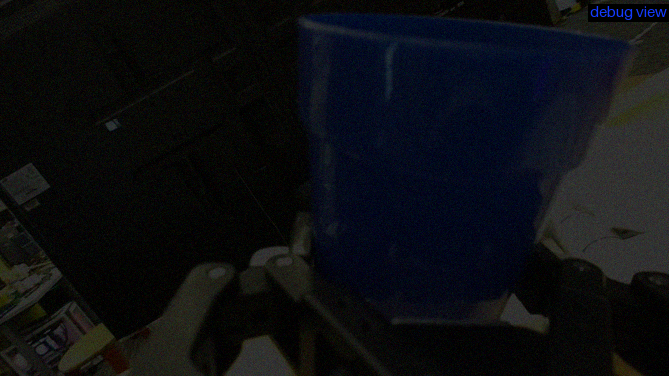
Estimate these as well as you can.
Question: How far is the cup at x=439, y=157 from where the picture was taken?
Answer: About 3.4 in.

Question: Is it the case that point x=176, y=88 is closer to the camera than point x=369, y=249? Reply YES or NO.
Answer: NO

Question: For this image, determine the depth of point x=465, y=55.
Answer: 2.9 in.

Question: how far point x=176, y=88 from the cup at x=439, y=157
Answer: I'd say 38.4 in.

